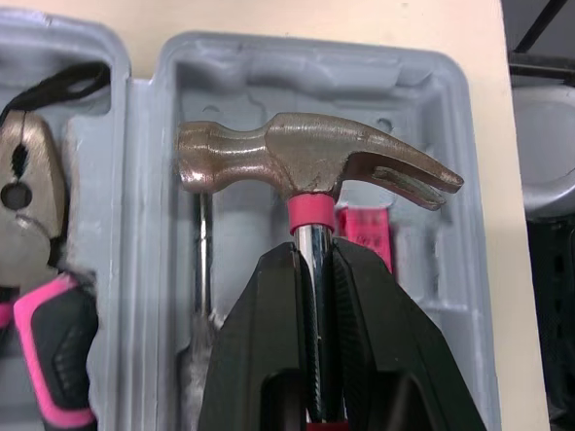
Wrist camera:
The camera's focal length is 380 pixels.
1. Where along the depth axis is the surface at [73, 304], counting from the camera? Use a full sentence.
In this image, the depth of the surface at [73, 304] is roughly 11.0 cm.
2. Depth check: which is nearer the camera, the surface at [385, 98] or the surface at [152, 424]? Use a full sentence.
Of the surface at [152, 424] and the surface at [385, 98], the one nearer the lens is the surface at [152, 424].
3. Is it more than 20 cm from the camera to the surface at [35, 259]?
no
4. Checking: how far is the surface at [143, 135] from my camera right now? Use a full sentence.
As far as I can tell, the surface at [143, 135] is 12.0 cm from the camera.
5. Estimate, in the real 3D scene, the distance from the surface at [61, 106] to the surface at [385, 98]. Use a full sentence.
The Euclidean distance from the surface at [61, 106] to the surface at [385, 98] measures 11.8 cm.
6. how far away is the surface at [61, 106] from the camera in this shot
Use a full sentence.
Along the camera's viewing axis, the surface at [61, 106] is 13.0 cm out.
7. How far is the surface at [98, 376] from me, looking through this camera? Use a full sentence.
The surface at [98, 376] lies at roughly 10.7 cm from the camera.
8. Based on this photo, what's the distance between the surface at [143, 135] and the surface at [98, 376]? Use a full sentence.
As the crow flies, the surface at [143, 135] to the surface at [98, 376] is 7.3 cm.
